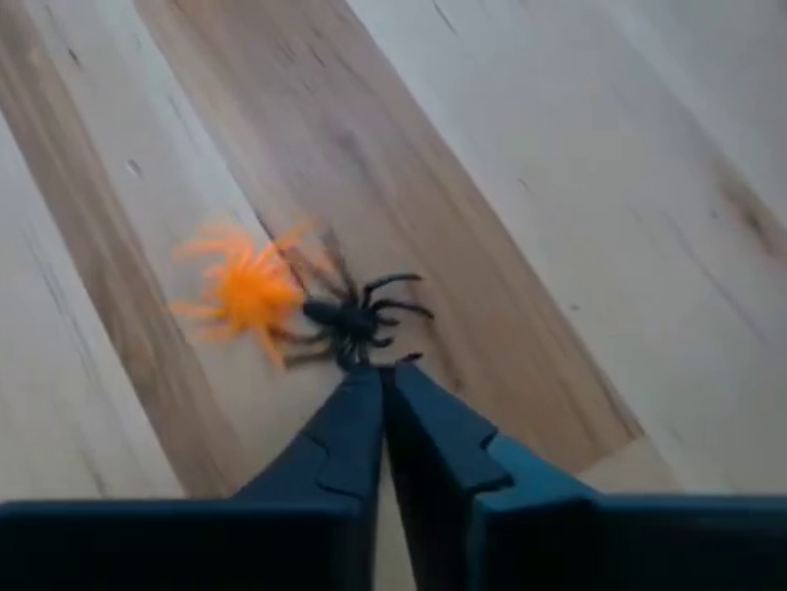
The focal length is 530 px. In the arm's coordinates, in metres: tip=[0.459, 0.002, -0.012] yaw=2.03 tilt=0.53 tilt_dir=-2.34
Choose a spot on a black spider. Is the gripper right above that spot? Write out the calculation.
Black spider: pixel (350, 319)
Spot straight below the gripper: (390, 385)
Offset right in the picture ≈ -0.008 m
Offset up in the picture ≈ 0.013 m
Picture right, in the arm's axes = (cos(yaw), sin(yaw)) = (cos(2.03), sin(2.03)) = (-0.443, 0.896)
Picture up, in the arm's axes = (-sin(yaw), cos(yaw)) = (-0.896, -0.443)
Move = offset right × picture right + offset up × picture up = -0.008 × (-0.443, 0.896) + 0.013 × (-0.896, -0.443) = (-0.008, -0.013) m
New position = tip + move = (0.459, 0.002) + (-0.008, -0.013) = (0.451, -0.011) m
Length of the move = √((-0.008)² + (-0.013)²) = 0.015 m
Lined up (within 0.02 m)? 0.015 < 0.02, so yes
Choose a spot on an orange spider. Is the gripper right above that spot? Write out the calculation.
Orange spider: pixel (251, 296)
Spot straight below the gripper: (390, 385)
Offset right in the picture ≈ -0.028 m
Offset up in the picture ≈ 0.018 m
Picture right, in the arm's axes = (cos(yaw), sin(yaw)) = (cos(2.03), sin(2.03)) = (-0.443, 0.896)
Picture up, in the arm's axes = (-sin(yaw), cos(yaw)) = (-0.896, -0.443)
Move = offset right × picture right + offset up × picture up = -0.028 × (-0.443, 0.896) + 0.018 × (-0.896, -0.443) = (-0.004, -0.033) m
New position = tip + move = (0.459, 0.002) + (-0.004, -0.033) = (0.455, -0.031) m
Length of the move = √((-0.004)² + (-0.033)²) = 0.033 m
Lined up (within 0.02 m)? 0.033 ≥ 0.02, so no
